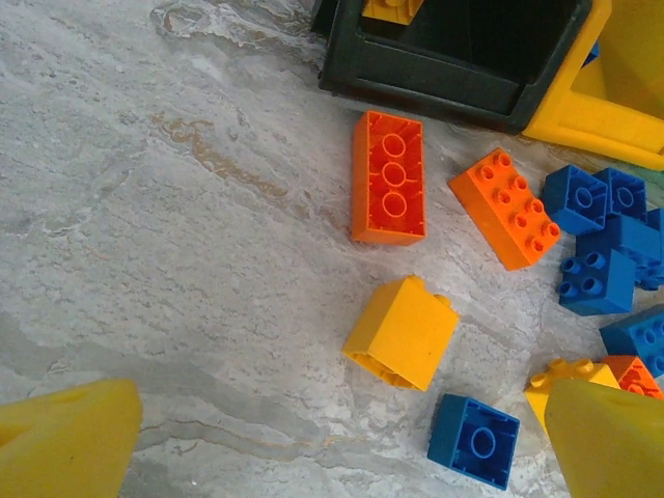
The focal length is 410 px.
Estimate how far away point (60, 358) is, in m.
0.157
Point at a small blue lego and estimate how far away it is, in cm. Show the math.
Position in the image: (598, 280)
Endpoints: (595, 251), (599, 313)
Apparent span = sqrt((599 - 595)**2 + (313 - 251)**2) = 62 px
Physical span ~ 3.6 cm
Depth = focal length * physical span / apparent span = 410 * 3.6 / 62 = 23.8 cm
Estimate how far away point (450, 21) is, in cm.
26.8
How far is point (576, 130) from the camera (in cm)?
23.3
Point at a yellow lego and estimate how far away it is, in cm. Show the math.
Position in the image: (399, 337)
Endpoints: (365, 308), (443, 353)
Apparent span = sqrt((443 - 365)**2 + (353 - 308)**2) = 90 px
Physical span ~ 4.1 cm
Depth = focal length * physical span / apparent span = 410 * 4.1 / 90 = 18.7 cm
